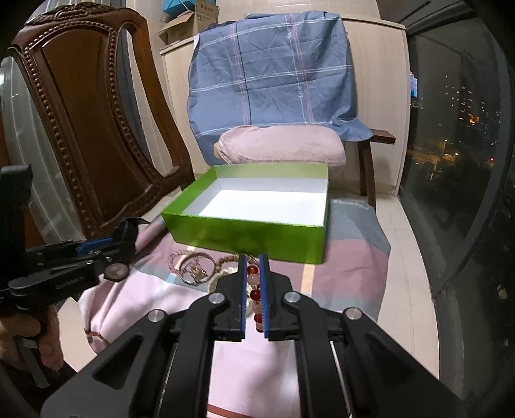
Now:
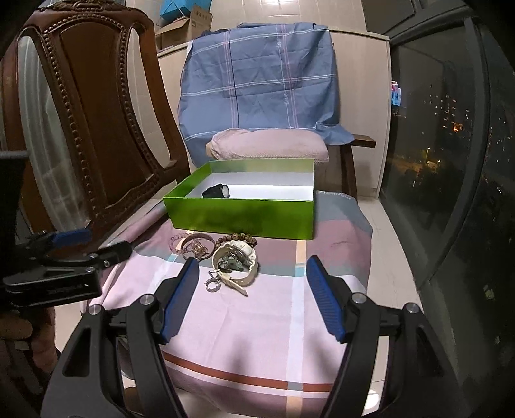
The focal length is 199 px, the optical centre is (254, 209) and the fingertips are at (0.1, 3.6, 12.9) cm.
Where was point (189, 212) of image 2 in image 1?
[189, 227]
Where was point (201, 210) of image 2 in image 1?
[203, 225]
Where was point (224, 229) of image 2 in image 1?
[226, 246]
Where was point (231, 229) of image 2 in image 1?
[234, 247]
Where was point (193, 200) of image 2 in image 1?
[191, 217]
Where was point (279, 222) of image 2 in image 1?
[285, 242]
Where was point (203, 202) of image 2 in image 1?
[202, 220]
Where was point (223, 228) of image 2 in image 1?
[225, 246]
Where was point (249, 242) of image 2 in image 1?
[252, 265]
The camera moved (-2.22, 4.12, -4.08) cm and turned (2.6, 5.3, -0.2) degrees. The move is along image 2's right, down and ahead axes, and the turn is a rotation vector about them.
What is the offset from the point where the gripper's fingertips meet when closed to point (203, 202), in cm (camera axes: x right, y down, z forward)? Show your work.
Same point in image 1: (202, 220)
Lens distortion: small
Without the rotation = (202, 220) rotated by (-2.6, -5.3, 0.2) degrees = (182, 229)
Disparity in y = 229 - 202 = 27 px
Pixels from centre = 229 - 209 = 20 px
Depth = (focal length · move down - pixels from centre · move ahead) / disparity = (199 · 4.12 - 20 · (-4.08)) / 27 = (819.88 - (-81.6)) / 27 = 901.48 / 27 = 33.4 cm
Right of the camera = (x - centre x) · depth / focal length = (203 - 254) · 33.4 / 199 = -8.6 cm
Down from the camera = (y - centre y) · depth / focal length = (202 - 209) · 33.4 / 199 = -1.2 cm
Offset = (right, down, depth) - fingertips = (-8.6, -1.2, 33.4) - (0.1, 3.6, 12.9) = (-8.7, -4.8, 20.5) cm
Between the fingers? no
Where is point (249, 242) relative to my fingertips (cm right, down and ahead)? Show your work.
Same point in image 1: (252, 265)
Lens distortion: small
Without the rotation = (252, 265) rotated by (-2.6, -5.3, 0.2) degrees = (233, 275)
Disparity in y = 275 - 242 = 33 px
Pixels from centre = 275 - 209 = 66 px
Depth = (focal length · move down - pixels from centre · move ahead) / disparity = (199 · 4.12 - 66 · (-4.08)) / 33 = (819.88 - (-269.28)) / 33 = 1089.16 / 33 = 33.0 cm
Right of the camera = (x - centre x) · depth / focal length = (249 - 254) · 33.0 / 199 = -0.8 cm
Down from the camera = (y - centre y) · depth / focal length = (242 - 209) · 33.0 / 199 = 5.5 cm
Offset = (right, down, depth) - fingertips = (-0.8, 5.5, 33.0) - (0.1, 3.6, 12.9) = (-0.9, 1.9, 20.1) cm
Between the fingers? no
